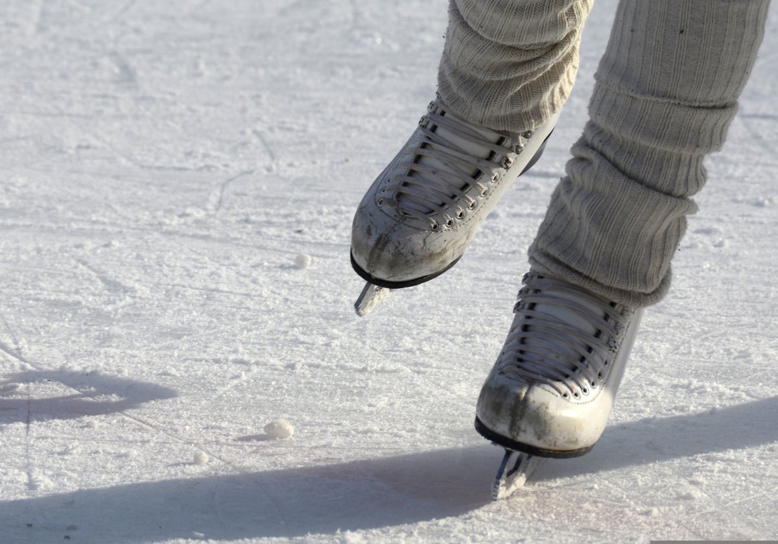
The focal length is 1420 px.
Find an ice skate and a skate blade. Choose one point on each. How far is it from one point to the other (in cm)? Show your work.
Ice skate: at (555, 372), depth ≈ 106.0 cm
Skate blade: at (513, 473), depth ≈ 106.7 cm
Difference in the image plane ≈ 8.2 cm
Depth difference = 106.7 - 106.0 = 0.7 cm
Straight-line distance = √(difference in the image plane² + depth difference²) = √(8.2² + 0.7²) = 8.2 cm
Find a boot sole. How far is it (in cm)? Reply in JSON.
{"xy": [526, 447], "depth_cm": 103.2}
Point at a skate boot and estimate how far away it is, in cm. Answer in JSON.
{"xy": [436, 197], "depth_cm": 116.5}
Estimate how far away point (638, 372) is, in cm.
125.8
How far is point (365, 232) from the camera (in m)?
1.15
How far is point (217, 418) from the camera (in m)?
1.17
